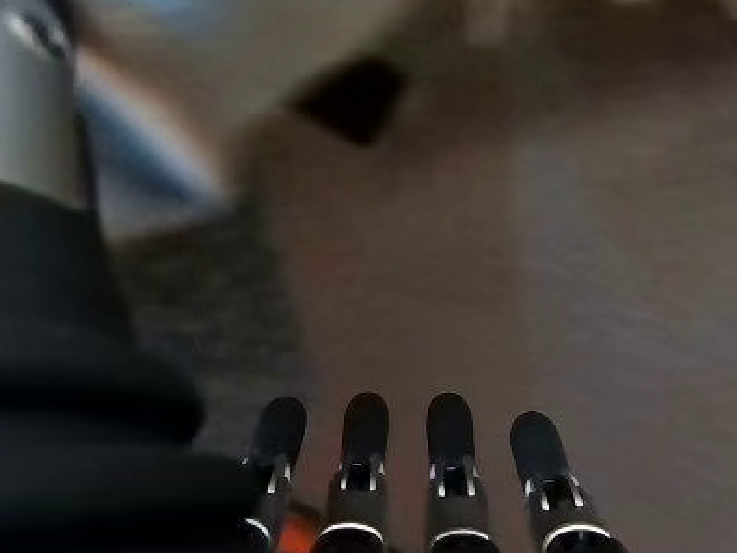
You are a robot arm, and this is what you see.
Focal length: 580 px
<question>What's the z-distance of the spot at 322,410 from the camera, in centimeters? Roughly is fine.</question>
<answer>67</answer>
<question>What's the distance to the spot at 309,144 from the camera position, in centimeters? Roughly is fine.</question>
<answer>51</answer>
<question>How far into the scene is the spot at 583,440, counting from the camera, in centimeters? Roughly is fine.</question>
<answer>49</answer>
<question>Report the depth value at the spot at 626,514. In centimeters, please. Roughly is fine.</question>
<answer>50</answer>
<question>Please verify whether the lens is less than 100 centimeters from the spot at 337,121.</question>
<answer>Yes.</answer>
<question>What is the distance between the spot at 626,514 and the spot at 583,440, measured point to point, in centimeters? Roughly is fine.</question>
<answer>8</answer>
